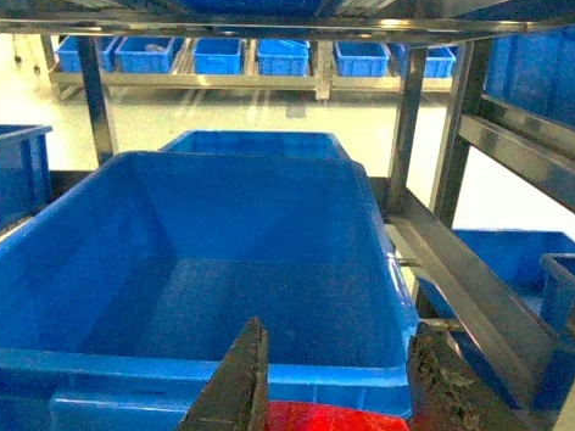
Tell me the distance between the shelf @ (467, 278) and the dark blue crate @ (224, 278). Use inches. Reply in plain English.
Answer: Straight-line distance, the shelf @ (467, 278) to the dark blue crate @ (224, 278): 14.4 inches.
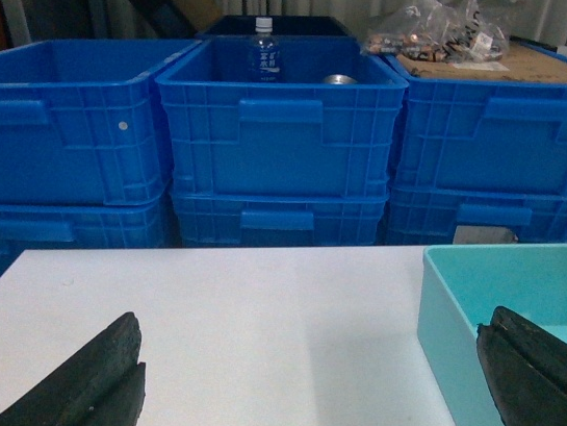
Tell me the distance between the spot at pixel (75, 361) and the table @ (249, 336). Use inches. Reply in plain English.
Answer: Straight-line distance, the spot at pixel (75, 361) to the table @ (249, 336): 14.6 inches.
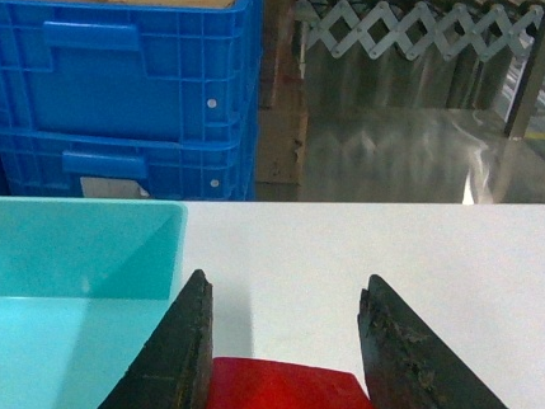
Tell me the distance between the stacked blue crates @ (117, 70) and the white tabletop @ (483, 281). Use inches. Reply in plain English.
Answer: Straight-line distance, the stacked blue crates @ (117, 70) to the white tabletop @ (483, 281): 17.5 inches.
